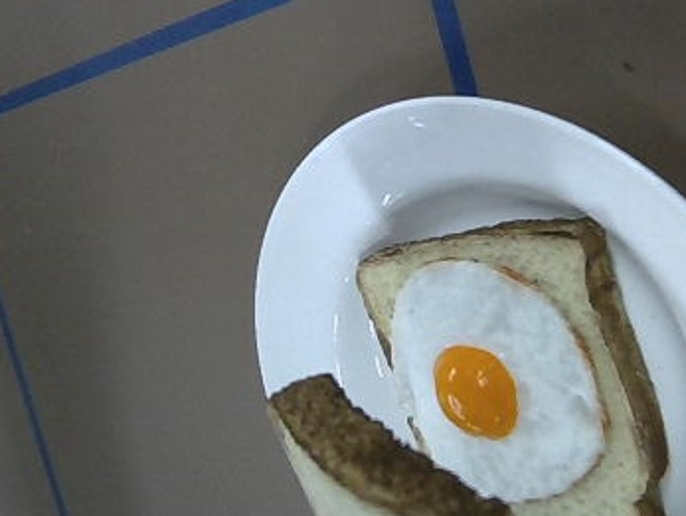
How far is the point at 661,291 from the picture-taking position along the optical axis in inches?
11.44

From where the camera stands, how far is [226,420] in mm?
492

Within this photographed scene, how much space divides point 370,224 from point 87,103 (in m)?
0.213

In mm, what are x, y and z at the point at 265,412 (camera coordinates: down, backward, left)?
(77, -469, 38)

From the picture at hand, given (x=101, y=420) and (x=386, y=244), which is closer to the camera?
(x=386, y=244)

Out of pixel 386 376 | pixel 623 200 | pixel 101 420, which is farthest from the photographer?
pixel 101 420

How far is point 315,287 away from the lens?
15.04 inches

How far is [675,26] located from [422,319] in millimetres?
137

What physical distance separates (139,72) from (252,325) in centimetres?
13.8

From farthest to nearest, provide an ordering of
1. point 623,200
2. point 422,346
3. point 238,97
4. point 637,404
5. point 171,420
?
point 171,420, point 238,97, point 422,346, point 637,404, point 623,200

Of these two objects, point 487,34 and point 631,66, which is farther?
point 487,34

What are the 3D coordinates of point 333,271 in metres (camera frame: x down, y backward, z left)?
(0.006, -0.377, 0.004)

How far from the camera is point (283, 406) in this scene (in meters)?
0.202

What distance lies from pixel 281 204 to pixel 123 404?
0.240 metres

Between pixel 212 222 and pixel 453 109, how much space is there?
0.189 meters

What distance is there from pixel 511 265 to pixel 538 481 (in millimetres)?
77

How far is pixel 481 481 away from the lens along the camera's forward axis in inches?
13.35

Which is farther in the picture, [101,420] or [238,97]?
[101,420]

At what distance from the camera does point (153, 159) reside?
47.1 cm

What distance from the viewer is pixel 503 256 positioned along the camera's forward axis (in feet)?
1.033

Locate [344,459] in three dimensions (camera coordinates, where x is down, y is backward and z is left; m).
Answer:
(0.038, -0.178, -0.001)

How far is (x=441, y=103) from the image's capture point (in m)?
0.298

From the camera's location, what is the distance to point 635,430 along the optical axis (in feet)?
0.981
